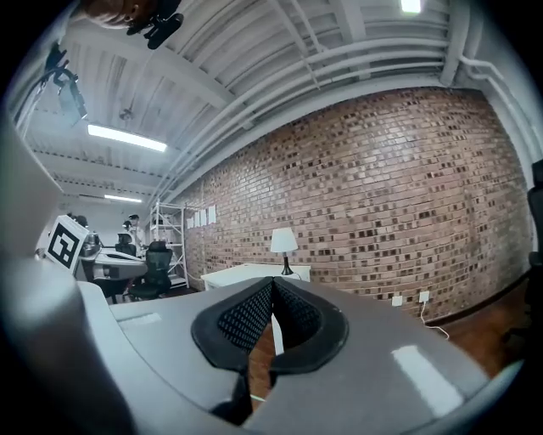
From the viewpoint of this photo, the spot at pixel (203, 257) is 2104 mm away.
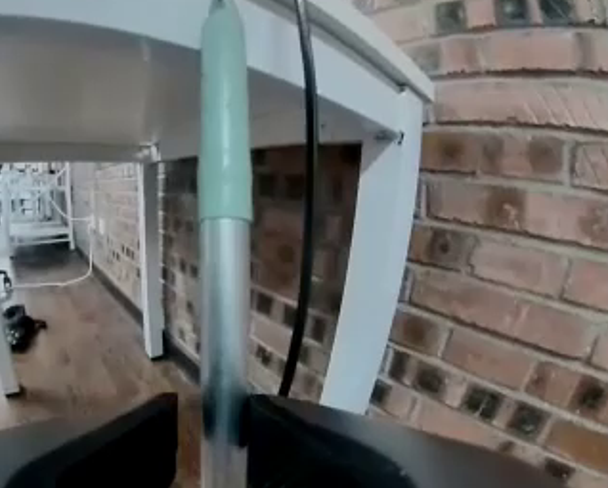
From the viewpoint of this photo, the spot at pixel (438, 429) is 393 mm away.
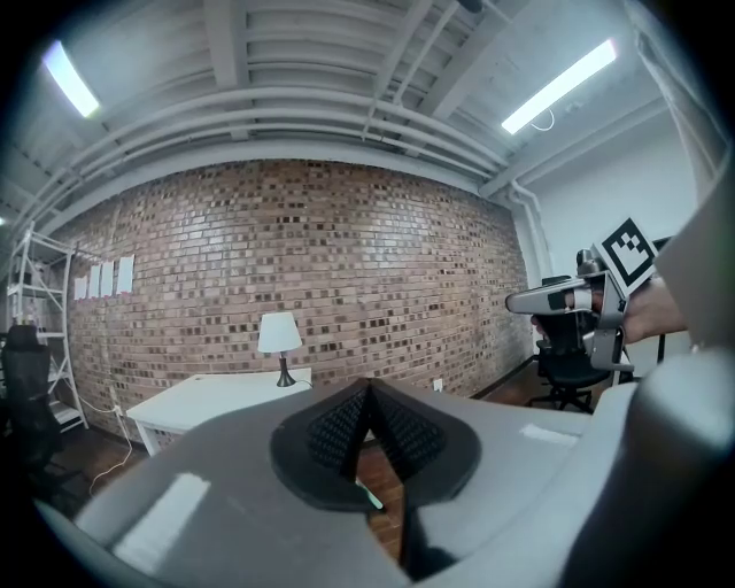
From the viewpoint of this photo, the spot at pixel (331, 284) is 1173 mm away.
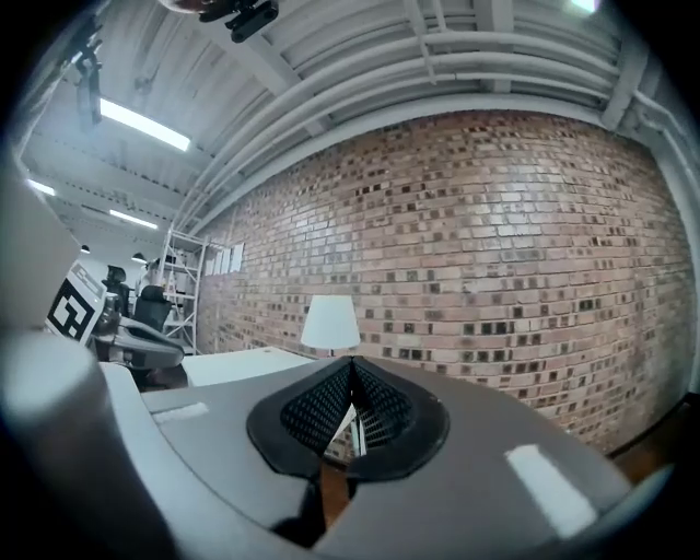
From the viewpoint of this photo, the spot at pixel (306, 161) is 1313 mm away.
